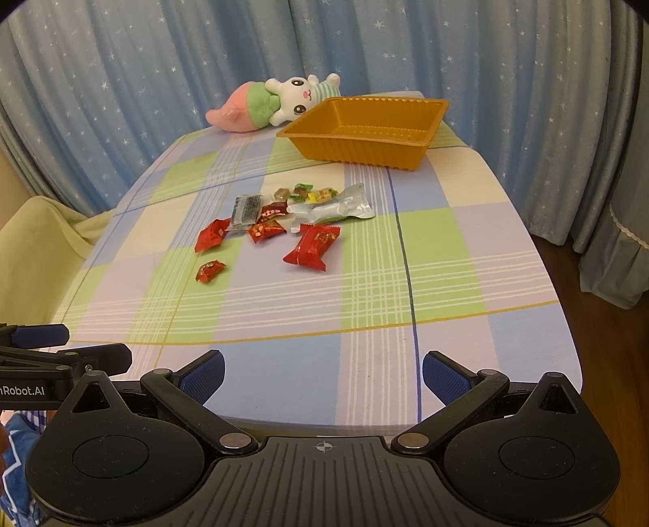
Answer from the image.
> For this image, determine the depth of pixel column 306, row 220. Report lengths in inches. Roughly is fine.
16 inches
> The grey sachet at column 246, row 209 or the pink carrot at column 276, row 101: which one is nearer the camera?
The grey sachet
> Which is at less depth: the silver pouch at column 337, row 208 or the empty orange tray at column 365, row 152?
The silver pouch
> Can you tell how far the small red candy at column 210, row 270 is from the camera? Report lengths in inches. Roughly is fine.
15 inches
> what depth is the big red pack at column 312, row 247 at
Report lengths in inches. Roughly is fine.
14 inches
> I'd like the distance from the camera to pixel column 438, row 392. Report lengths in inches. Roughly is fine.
5 inches
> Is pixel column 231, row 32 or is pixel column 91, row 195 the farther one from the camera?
Pixel column 91, row 195
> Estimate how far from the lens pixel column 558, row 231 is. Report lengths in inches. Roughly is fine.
44 inches
